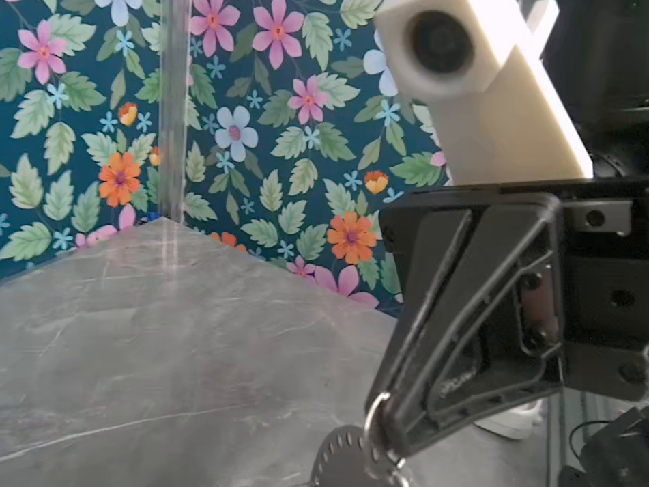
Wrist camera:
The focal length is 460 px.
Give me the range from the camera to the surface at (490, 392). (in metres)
0.145 m
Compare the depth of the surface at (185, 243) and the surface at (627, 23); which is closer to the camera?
the surface at (627, 23)
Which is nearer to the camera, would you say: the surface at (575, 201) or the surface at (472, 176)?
the surface at (575, 201)
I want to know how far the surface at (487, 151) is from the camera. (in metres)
0.167 m
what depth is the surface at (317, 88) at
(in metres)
0.730 m
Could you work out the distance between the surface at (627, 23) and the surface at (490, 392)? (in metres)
0.144 m
